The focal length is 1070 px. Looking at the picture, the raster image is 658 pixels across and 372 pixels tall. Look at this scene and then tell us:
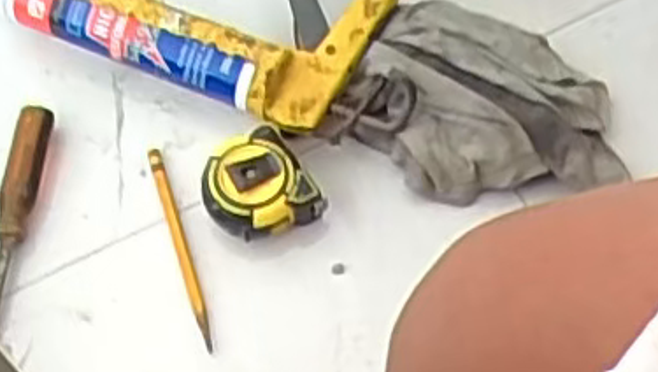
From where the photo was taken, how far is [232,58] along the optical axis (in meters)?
0.72

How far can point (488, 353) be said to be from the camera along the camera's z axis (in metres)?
0.35

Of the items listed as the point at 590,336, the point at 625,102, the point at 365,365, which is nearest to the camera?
the point at 590,336

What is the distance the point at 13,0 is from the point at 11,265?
19.4 centimetres

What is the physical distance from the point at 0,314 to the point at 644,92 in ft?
1.56

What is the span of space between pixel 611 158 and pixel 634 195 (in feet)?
1.08

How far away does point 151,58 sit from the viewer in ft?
2.44

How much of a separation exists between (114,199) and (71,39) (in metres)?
0.12

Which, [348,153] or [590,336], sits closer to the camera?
[590,336]

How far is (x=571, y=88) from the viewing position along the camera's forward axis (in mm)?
746

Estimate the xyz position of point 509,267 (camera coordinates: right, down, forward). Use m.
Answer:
(0.062, 0.028, 0.368)

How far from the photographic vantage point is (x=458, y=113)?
71.4 centimetres

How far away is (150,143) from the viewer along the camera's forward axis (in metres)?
0.76

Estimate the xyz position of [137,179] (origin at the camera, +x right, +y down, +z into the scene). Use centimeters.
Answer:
(-13.4, -0.4, 74.3)

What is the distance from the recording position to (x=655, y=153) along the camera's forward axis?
753 millimetres

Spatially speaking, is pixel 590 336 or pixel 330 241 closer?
pixel 590 336

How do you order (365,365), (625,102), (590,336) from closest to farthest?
(590,336)
(365,365)
(625,102)

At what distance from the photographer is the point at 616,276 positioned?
35.5 centimetres

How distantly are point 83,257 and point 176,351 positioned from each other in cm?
9.5

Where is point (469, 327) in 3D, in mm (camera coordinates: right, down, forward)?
(46, 47, 354)

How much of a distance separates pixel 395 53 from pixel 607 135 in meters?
0.16

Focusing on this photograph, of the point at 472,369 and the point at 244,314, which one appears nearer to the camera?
the point at 472,369

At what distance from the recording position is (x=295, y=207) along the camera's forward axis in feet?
2.32
